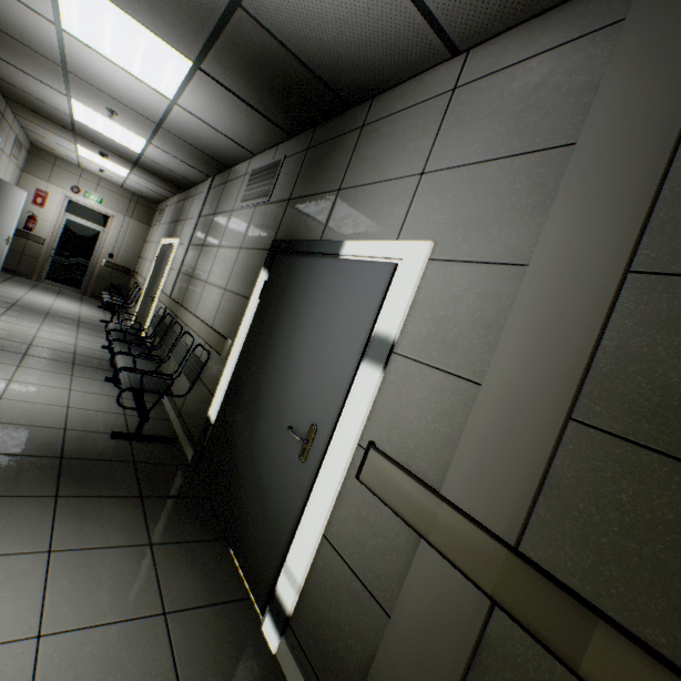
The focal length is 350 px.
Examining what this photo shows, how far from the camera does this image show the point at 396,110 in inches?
91.4

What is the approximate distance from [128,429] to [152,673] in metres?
2.41

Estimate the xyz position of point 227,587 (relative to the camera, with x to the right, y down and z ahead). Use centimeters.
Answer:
(-66, 144, 206)

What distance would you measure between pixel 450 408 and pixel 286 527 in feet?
3.89

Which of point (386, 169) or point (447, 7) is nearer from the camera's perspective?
point (447, 7)

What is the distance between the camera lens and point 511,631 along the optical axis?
1.08m

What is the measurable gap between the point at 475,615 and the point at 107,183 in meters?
12.4

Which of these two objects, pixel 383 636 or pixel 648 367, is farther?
pixel 383 636

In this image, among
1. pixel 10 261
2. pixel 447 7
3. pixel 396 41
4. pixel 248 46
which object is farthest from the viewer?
pixel 10 261

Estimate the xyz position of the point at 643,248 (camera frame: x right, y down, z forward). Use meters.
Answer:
(0.93, -0.28, 1.10)

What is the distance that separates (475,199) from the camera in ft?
5.37

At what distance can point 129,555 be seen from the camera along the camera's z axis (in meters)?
2.02

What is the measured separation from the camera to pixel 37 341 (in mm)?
4950

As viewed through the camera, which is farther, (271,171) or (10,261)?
(10,261)

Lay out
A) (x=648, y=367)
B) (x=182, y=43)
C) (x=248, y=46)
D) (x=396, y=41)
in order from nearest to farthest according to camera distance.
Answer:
(x=648, y=367) → (x=396, y=41) → (x=248, y=46) → (x=182, y=43)

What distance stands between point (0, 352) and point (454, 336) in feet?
17.0

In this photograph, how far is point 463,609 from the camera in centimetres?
117

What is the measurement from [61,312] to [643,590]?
29.8ft

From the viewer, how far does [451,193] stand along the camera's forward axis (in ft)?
5.76

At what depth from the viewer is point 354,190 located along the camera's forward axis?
2.45 metres

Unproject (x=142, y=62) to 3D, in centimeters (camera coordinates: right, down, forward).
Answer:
(-181, -254, 323)

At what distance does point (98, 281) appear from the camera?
1031 centimetres

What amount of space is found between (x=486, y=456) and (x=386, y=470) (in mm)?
452
